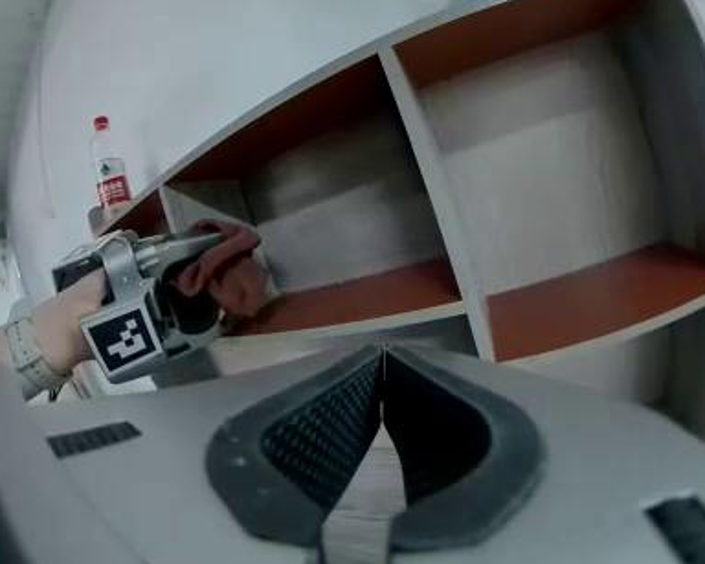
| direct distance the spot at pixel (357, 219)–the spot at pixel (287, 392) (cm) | 30.3 |
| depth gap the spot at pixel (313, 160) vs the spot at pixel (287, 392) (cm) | 27.2 |
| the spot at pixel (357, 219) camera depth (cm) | 35.9 |
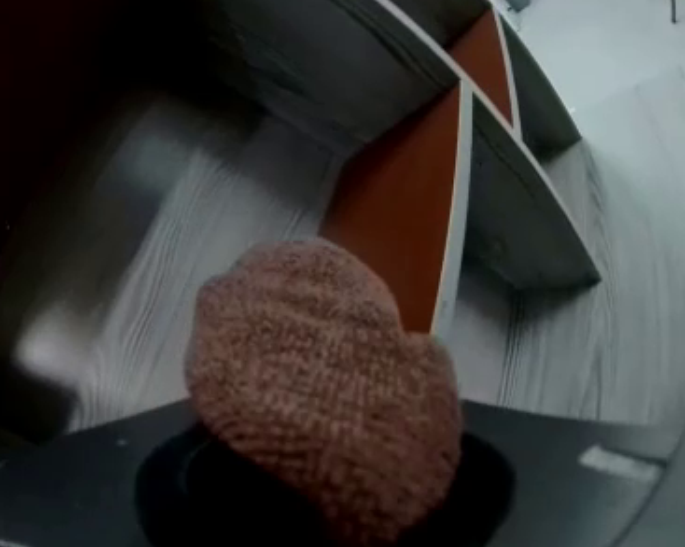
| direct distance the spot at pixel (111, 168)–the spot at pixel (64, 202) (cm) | 3.9 |
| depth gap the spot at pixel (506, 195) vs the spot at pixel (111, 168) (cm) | 8.5 |
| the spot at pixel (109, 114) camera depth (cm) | 14.2 |
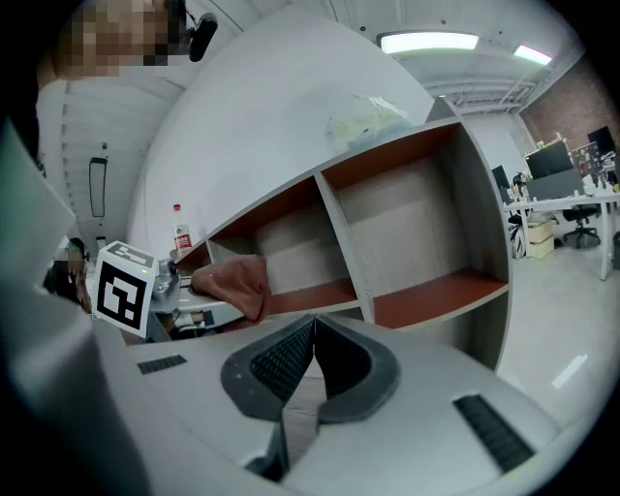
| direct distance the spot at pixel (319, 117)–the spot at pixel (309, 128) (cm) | 4.1 |
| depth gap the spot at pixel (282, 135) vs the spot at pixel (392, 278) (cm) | 6.1 |
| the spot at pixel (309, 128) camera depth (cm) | 33.9 |
